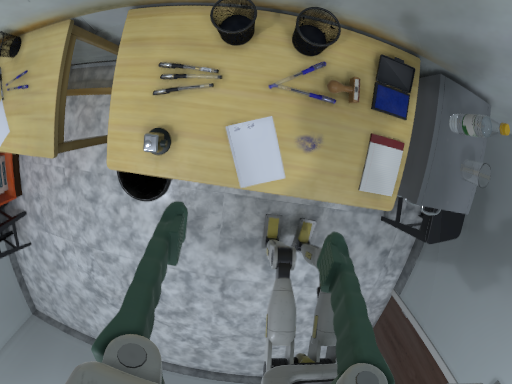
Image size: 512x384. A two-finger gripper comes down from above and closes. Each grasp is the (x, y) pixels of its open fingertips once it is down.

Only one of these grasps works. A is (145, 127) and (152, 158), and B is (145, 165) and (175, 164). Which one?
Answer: A

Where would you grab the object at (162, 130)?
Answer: [[145, 158], [164, 126]]

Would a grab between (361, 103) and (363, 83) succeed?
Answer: No

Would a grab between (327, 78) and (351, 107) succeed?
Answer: Yes

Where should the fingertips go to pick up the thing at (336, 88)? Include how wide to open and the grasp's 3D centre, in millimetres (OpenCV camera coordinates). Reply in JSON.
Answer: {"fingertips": [[341, 97], [342, 80]], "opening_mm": 41, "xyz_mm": [201, -241, 494]}

